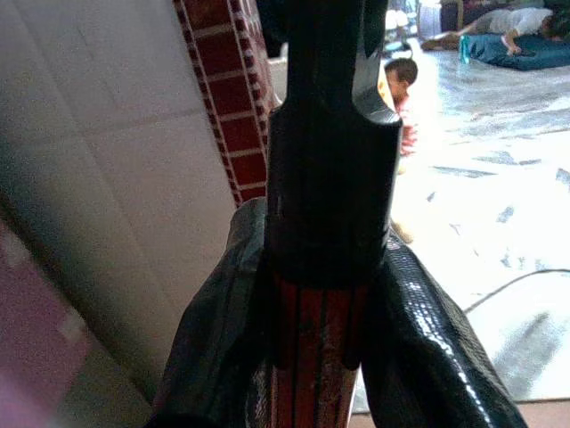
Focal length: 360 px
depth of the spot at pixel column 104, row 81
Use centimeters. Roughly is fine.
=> approx. 42 cm
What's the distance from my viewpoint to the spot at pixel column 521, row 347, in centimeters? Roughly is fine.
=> approx. 88 cm
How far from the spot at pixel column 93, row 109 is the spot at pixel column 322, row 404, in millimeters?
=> approx. 474 mm
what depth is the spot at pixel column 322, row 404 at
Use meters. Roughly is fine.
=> approx. 0.08 m
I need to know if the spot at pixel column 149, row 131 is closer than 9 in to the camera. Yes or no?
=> no
